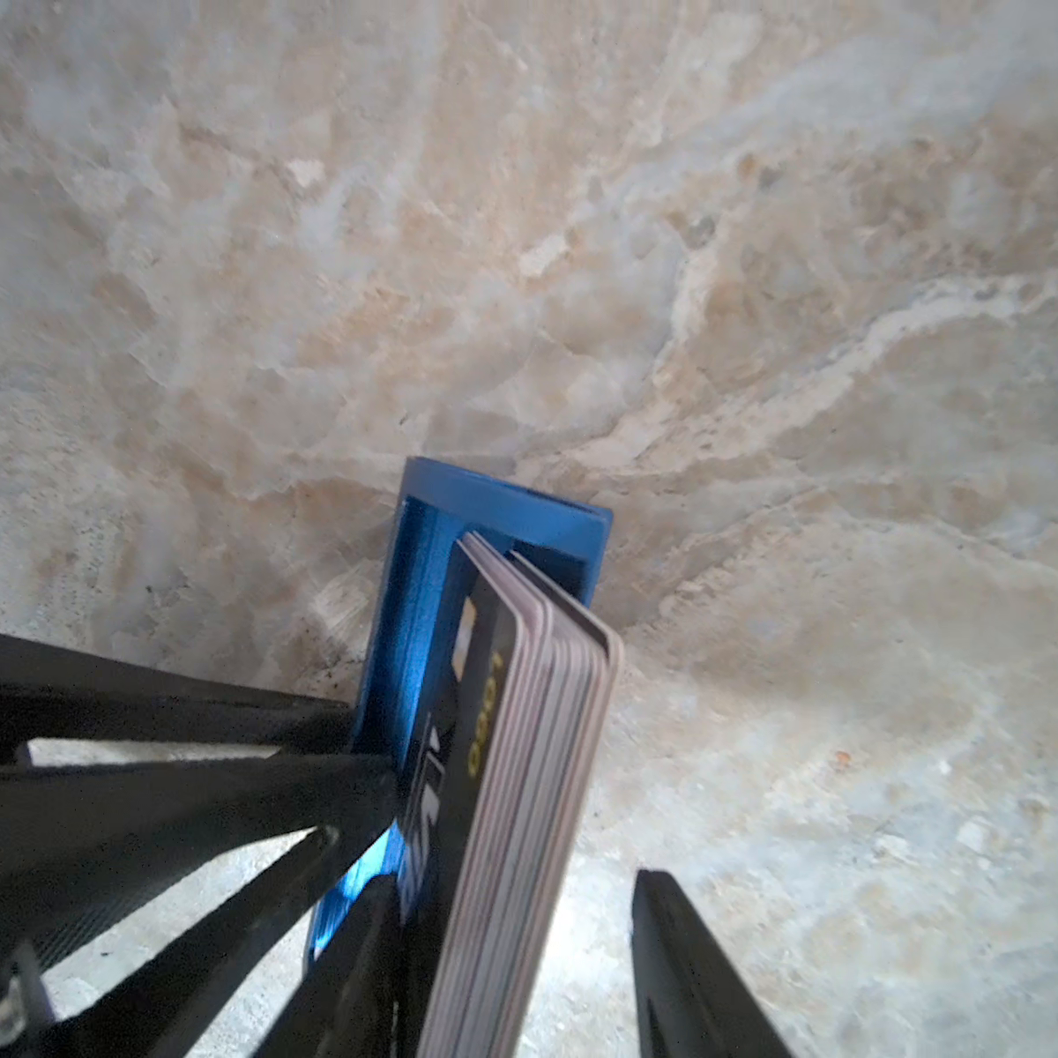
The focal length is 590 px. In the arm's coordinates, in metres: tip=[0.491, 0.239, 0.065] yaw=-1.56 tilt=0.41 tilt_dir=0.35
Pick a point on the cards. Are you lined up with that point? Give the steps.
Cards: at (525, 778)
Where the gripper would land: (509, 912)
Offset right in the image ≈ 0.004 m
Offset up in the image ≈ 0.029 m
Image right, in the arm's axes = (cos(yaw), sin(yaw)) = (cos(-1.56), sin(-1.56)) = (0.011, -1.000)
Image up, in the arm's axes = (-sin(yaw), cos(yaw)) = (1.000, 0.011)
Move = offset right * image right + offset up * image up = 0.004 * (0.011, -1.000) + 0.029 * (1.000, 0.011) = (0.029, -0.004) m
New position = tip + move = (0.491, 0.239) + (0.029, -0.004) = (0.520, 0.235) m
Distance to move = sqrt(0.029^2 + (-0.004)^2) = 0.029 m
Lined up (within 0.02 m)? 0.029 >= 0.02, so no
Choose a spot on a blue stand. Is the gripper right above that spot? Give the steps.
Blue stand: at (424, 549)
Where the gripper would land: (509, 912)
Offset right in the image ≈ -0.022 m
Offset up in the image ≈ 0.052 m
Image right, in the arm's axes = (cos(yaw), sin(yaw)) = (cos(-1.56), sin(-1.56)) = (0.011, -1.000)
Image up, in the arm's axes = (-sin(yaw), cos(yaw)) = (1.000, 0.011)
Move = offset right * image right + offset up * image up = -0.022 * (0.011, -1.000) + 0.052 * (1.000, 0.011) = (0.052, 0.023) m
New position = tip + move = (0.491, 0.239) + (0.052, 0.023) = (0.543, 0.262) m
Distance to move = sqrt(0.052^2 + 0.023^2) = 0.057 m
Lined up (within 0.02 m)? 0.057 >= 0.02, so no
